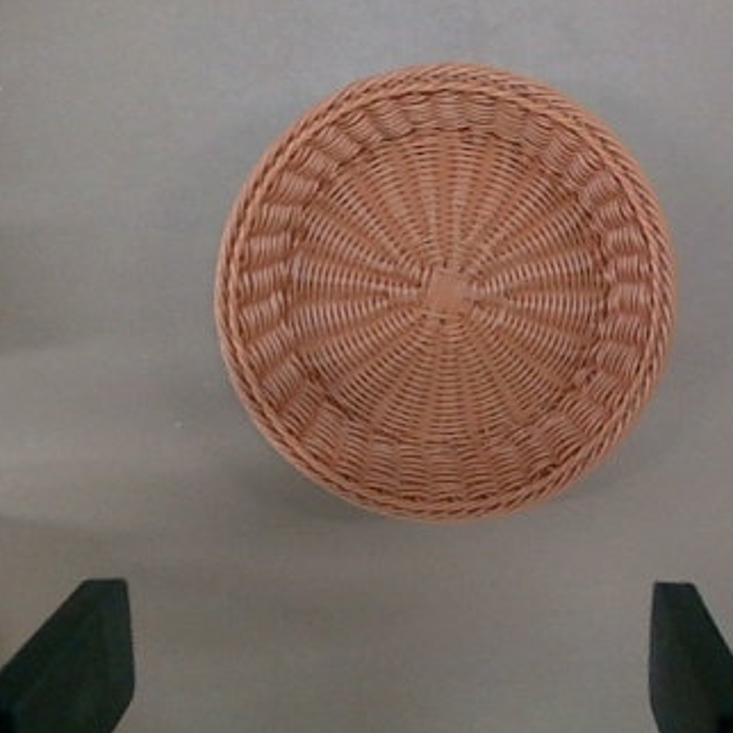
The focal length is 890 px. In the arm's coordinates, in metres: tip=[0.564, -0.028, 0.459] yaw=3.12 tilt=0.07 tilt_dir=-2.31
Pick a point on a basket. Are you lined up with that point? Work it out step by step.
Basket: pixel (447, 292)
Going straight down, the gripper lands at: (413, 314)
Offset right in the image: about 0.023 m
Offset up in the image: about 0.014 m
Image right, in the arm's axes = (cos(yaw), sin(yaw)) = (cos(3.12), sin(3.12)) = (-1.000, 0.022)
Image up, in the arm's axes = (-sin(yaw), cos(yaw)) = (-0.022, -1.000)
Move = offset right * image right + offset up * image up = 0.023 * (-1.000, 0.022) + 0.014 * (-0.022, -1.000) = (-0.023, -0.013) m
New position = tip + move = (0.564, -0.028) + (-0.023, -0.013) = (0.541, -0.041) m
Distance to move = sqrt((-0.023)^2 + (-0.013)^2) = 0.026 m
Lined up (within 0.02 m)? 0.026 >= 0.02, so no
